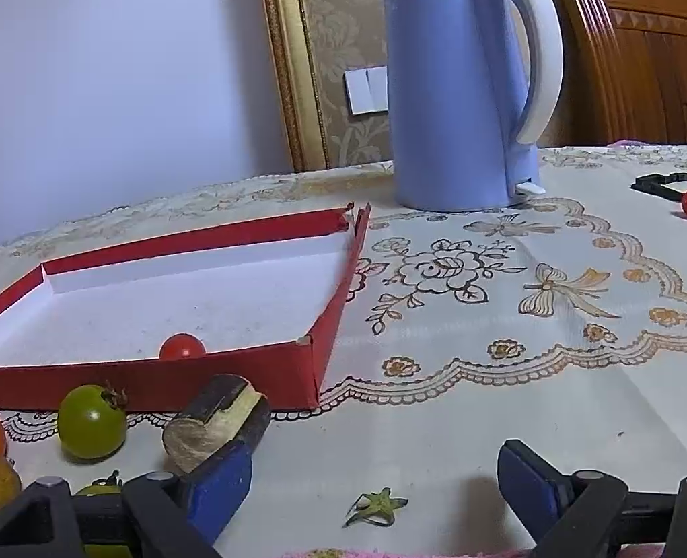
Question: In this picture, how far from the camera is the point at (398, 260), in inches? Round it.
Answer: about 14 inches

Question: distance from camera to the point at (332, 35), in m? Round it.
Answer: about 0.88 metres

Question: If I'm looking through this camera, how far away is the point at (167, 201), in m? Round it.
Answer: about 0.72 metres

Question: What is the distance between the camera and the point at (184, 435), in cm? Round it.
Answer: about 18 centimetres

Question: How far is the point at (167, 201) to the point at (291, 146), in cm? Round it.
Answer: about 31 centimetres

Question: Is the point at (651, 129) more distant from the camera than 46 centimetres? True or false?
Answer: true

